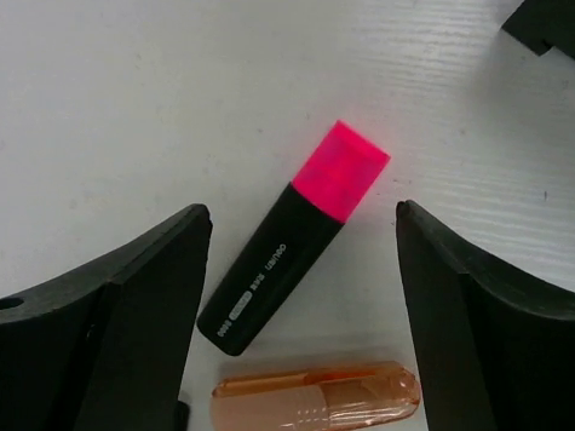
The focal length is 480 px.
> Is the pink-capped marker at pixel <329, 187> positioned within 4 centimeters of the gripper's forward line of sight?
yes
> Tell me if the fingertips are on the left or right side of the bright pink cap at pixel <345, 165> as seen in the image.
left
> Quick check: if the gripper pushes 1 centimeter straight ahead, do the fingertips stop short of the pink-capped marker at pixel <329, 187>?
yes
